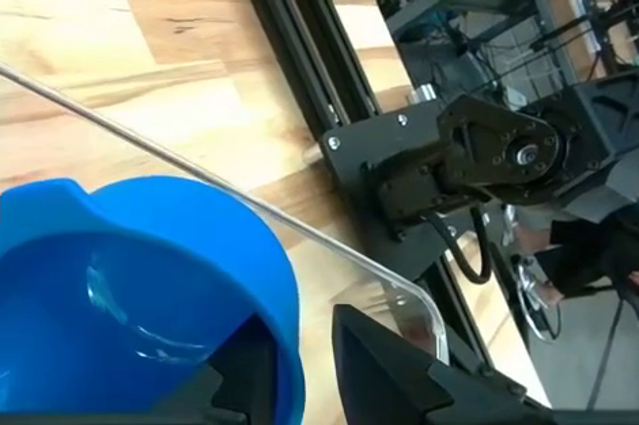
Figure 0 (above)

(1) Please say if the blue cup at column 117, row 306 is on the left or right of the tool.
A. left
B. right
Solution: A
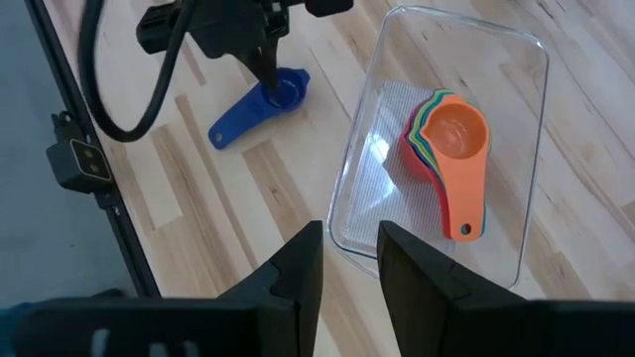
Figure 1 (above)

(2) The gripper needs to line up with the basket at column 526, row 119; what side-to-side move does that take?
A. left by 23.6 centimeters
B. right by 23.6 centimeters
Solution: B
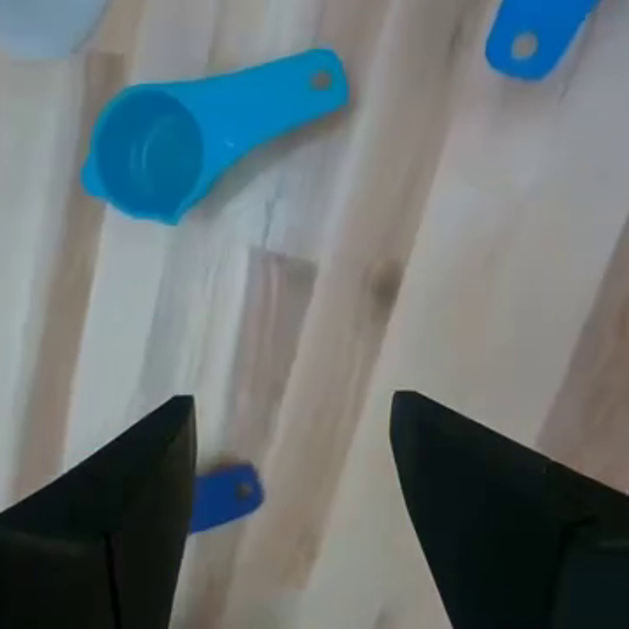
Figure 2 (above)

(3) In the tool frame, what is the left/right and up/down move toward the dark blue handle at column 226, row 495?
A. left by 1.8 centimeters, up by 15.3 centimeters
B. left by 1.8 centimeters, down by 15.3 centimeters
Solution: B
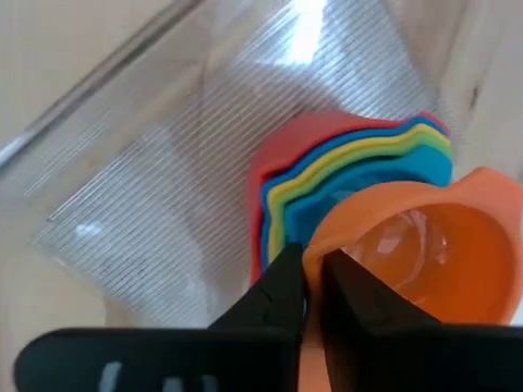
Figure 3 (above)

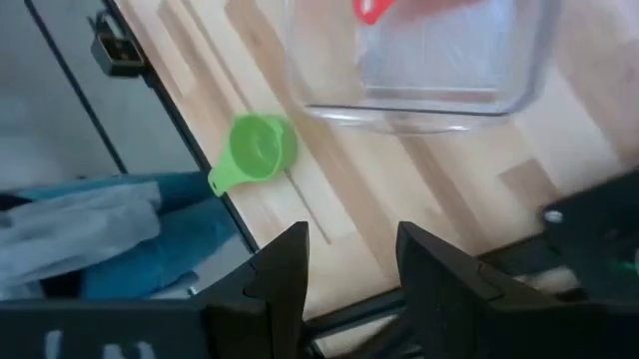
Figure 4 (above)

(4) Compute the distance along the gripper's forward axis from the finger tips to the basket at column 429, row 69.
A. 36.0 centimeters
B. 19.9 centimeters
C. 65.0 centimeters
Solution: B
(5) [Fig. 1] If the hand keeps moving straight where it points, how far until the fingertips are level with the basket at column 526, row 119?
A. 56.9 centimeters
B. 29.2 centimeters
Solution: B
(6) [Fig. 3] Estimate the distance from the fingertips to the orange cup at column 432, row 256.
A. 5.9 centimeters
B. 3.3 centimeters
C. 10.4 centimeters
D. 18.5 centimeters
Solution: A
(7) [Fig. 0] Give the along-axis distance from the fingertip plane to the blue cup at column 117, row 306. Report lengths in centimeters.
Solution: 1.6 centimeters
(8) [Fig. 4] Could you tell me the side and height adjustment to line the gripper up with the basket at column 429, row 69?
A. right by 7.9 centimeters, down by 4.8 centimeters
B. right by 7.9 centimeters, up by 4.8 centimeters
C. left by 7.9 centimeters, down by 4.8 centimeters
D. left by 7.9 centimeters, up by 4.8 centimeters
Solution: B
